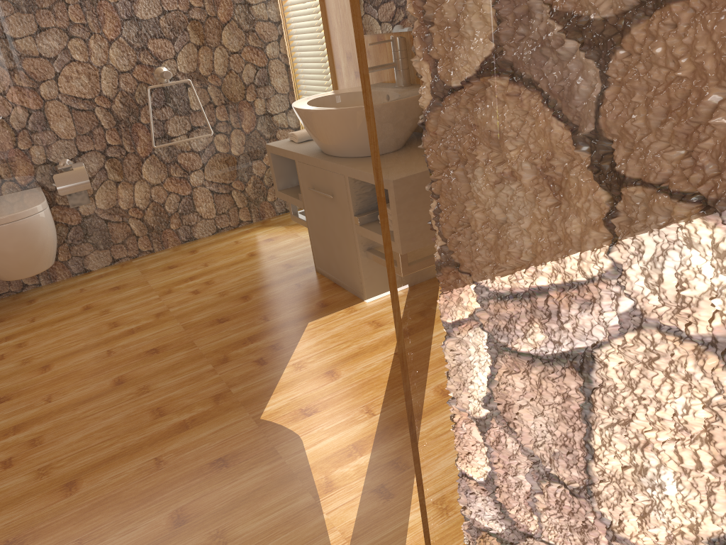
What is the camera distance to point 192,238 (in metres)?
3.62

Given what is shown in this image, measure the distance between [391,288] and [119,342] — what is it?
2181mm

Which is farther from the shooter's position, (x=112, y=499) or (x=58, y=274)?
(x=58, y=274)

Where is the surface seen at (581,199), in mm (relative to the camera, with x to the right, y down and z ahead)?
(136, -45, 390)

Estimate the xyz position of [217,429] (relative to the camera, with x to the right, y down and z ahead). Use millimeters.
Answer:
(-442, 477, 1908)

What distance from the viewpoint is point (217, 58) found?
11.2ft

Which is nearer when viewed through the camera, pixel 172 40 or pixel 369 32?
pixel 369 32

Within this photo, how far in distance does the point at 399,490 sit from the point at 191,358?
110cm

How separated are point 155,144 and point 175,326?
4.03 ft

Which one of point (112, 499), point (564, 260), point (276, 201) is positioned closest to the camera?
point (564, 260)

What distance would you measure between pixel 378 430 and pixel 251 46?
2.49m

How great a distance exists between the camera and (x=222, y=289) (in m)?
2.92

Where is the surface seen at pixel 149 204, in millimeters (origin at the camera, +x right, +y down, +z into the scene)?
(-1167, -371, 3445)

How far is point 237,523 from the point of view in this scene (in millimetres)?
1538

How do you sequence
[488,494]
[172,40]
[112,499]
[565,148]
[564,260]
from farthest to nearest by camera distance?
[172,40] → [112,499] → [488,494] → [564,260] → [565,148]

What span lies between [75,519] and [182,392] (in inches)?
22.5

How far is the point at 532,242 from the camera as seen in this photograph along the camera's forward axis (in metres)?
0.44

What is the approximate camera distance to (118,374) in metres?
2.32

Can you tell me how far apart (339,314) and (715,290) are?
7.21 feet

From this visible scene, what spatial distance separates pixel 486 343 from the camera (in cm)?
53

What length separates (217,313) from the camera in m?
2.69

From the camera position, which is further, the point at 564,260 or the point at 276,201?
the point at 276,201

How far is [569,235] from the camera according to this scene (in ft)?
1.34
